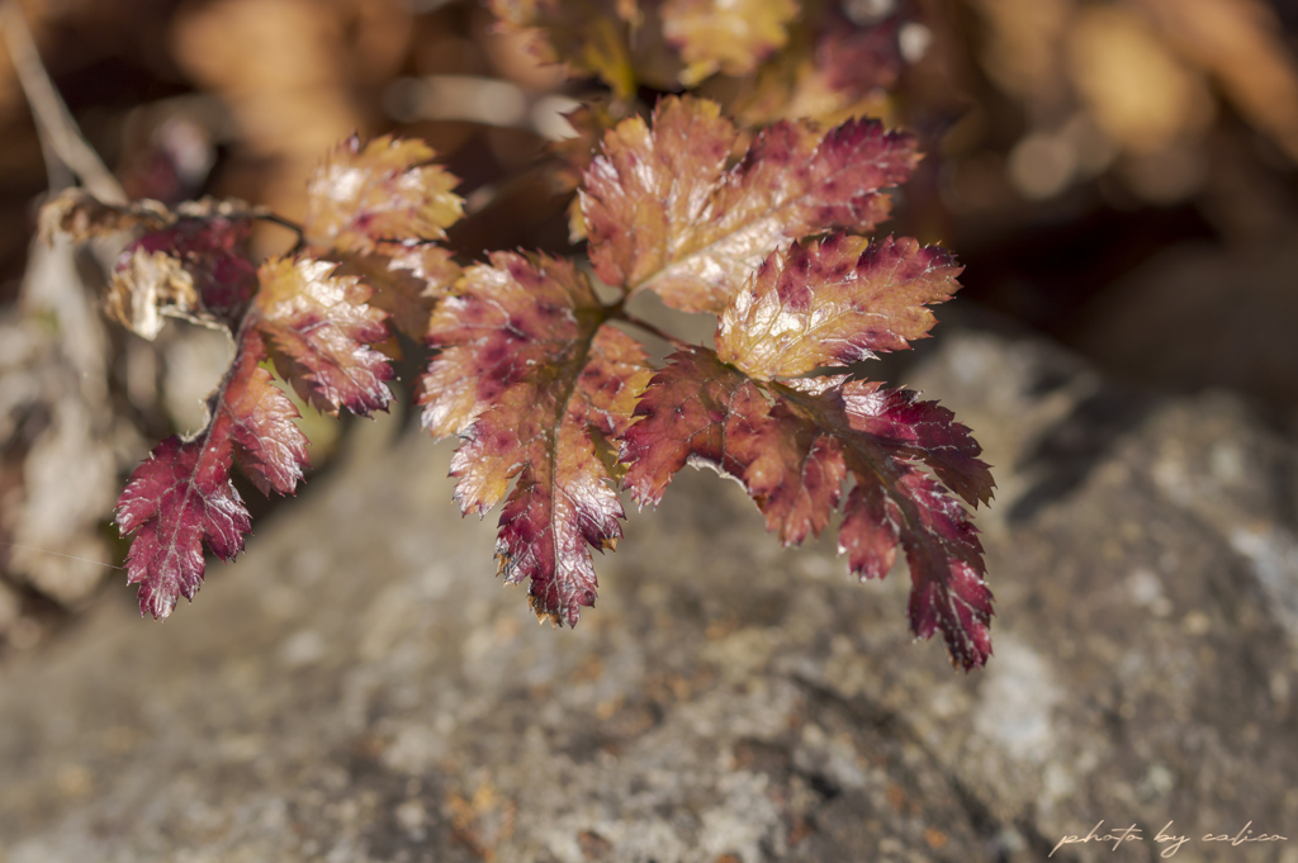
Query: Work out which of the surface at (1178, 575) and the surface at (612, 259) is closer to the camera. Answer in a sentence.
Result: Comparing how far the surface at (1178, 575) and the surface at (612, 259) are from the camera, the nearer is the surface at (612, 259).
Query: Work out which of the compound leaf located at (830, 426) and the surface at (363, 701) is closer to the camera. Answer in a sentence.
Result: Comparing how far the compound leaf located at (830, 426) and the surface at (363, 701) are from the camera, the nearer is the compound leaf located at (830, 426).
Query: Give the depth of the surface at (718, 5) relative to the camera. Answer in a sentence.
Result: The surface at (718, 5) appears at a camera distance of 10.4 centimeters.
Query: How far off is the surface at (1178, 575) from the compound leaf located at (830, 426)? Answer in a sentence.
Result: The distance separating the compound leaf located at (830, 426) and the surface at (1178, 575) is roughly 5.8 centimeters.
